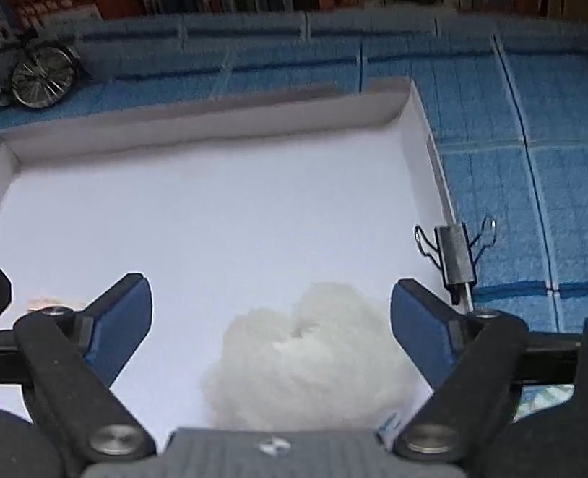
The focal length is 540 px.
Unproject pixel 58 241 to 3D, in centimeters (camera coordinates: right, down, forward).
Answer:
(-15.1, 0.5, 32.4)

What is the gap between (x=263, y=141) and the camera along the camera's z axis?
1.156 ft

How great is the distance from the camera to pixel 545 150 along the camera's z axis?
0.313 meters

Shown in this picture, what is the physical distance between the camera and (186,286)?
11.44 inches

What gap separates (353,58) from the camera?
1.330 ft

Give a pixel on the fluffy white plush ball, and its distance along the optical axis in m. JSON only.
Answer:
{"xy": [308, 364], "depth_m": 0.211}

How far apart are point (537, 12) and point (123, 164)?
369 mm

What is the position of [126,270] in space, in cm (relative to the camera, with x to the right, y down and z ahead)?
(-9.7, 2.0, 30.3)

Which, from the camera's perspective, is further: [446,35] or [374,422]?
[446,35]

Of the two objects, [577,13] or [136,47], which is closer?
[577,13]

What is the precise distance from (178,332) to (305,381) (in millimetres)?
93

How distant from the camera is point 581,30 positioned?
0.385 metres

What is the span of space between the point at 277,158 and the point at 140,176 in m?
0.093

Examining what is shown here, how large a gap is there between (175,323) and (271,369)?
3.27 inches

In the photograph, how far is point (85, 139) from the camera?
360 mm

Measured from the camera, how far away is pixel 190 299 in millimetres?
285

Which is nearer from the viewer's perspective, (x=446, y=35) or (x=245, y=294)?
(x=245, y=294)

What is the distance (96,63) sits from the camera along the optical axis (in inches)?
17.87
